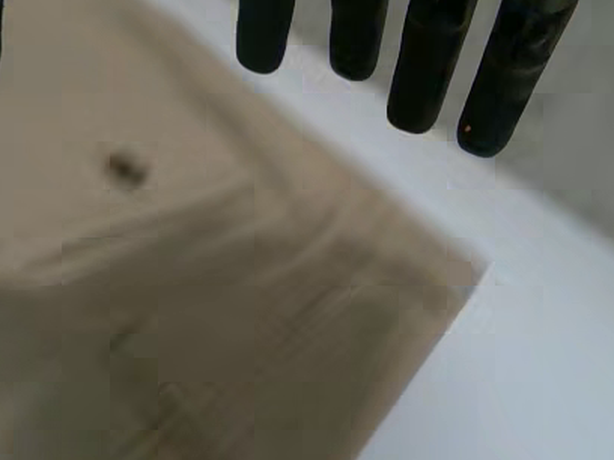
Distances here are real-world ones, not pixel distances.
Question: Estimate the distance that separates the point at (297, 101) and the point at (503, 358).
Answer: 0.284 m

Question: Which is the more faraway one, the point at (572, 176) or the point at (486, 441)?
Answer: the point at (572, 176)

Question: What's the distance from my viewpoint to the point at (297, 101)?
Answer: 0.514 m

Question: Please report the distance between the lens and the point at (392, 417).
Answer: 0.237 m

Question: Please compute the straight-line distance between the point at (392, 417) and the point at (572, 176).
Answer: 0.431 m

